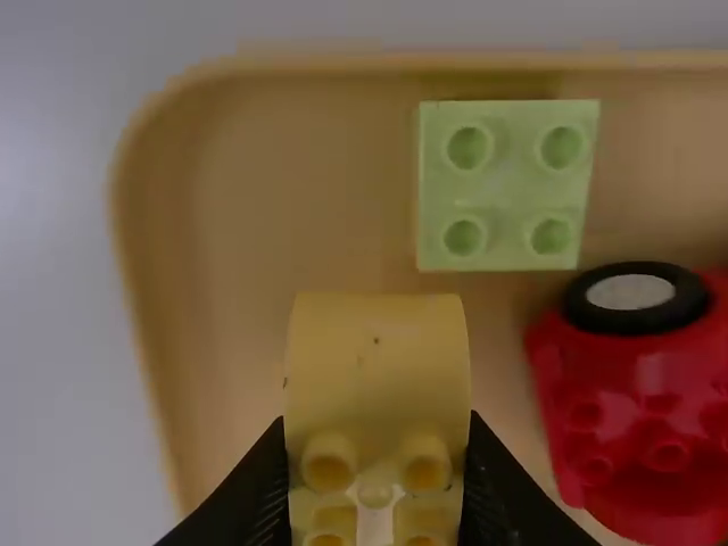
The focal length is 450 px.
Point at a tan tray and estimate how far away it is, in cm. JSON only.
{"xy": [264, 175], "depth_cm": 10.3}
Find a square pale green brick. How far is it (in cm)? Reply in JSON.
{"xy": [504, 164], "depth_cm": 8.2}
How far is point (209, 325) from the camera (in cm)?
11.7
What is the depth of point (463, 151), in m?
0.082
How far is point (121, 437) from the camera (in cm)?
13.1
